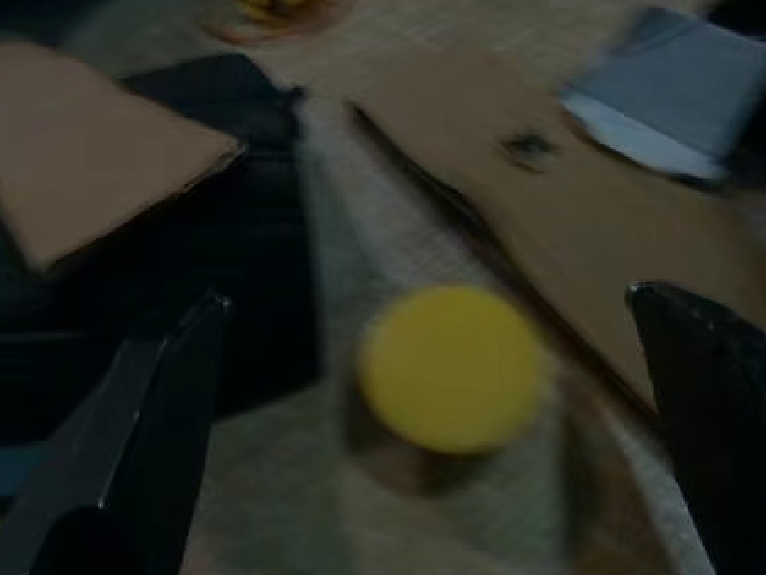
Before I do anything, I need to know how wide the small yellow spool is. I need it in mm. 32 mm
